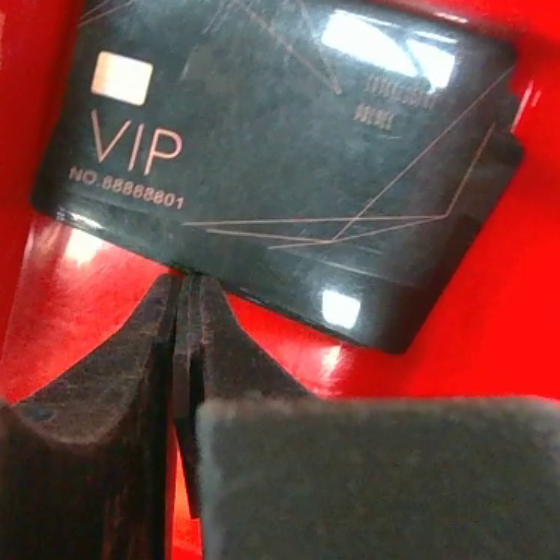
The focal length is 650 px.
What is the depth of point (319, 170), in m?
0.134
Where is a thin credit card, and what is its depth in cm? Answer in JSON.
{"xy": [283, 150], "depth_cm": 13.3}
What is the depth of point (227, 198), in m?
0.137
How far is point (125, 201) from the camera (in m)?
0.139
